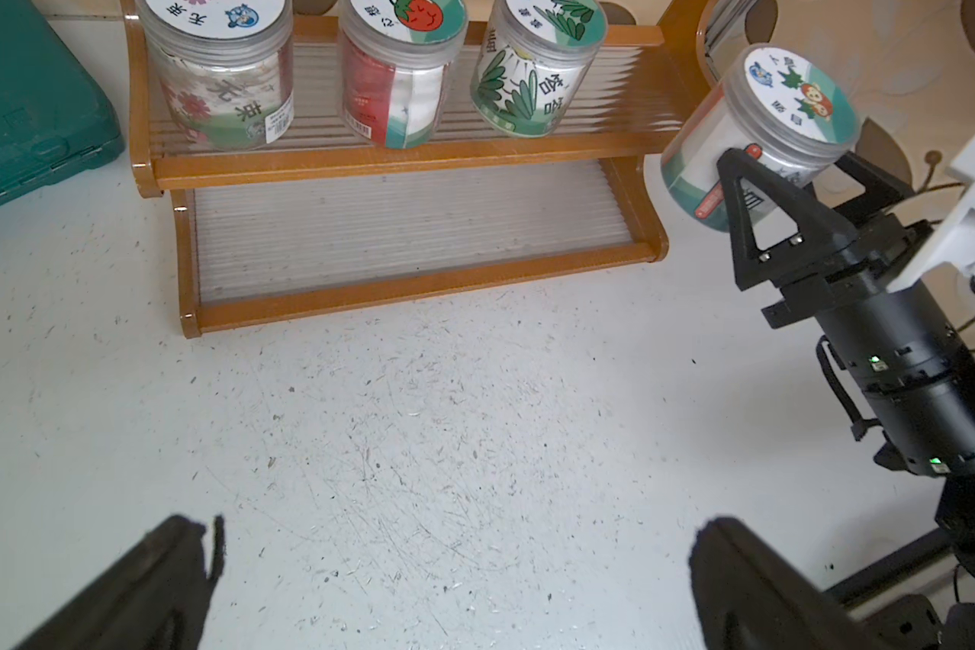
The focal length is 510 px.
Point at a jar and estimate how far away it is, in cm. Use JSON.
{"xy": [214, 1], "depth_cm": 28.7}
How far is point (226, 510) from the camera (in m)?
0.39
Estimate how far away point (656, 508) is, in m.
0.47
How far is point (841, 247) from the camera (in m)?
0.27
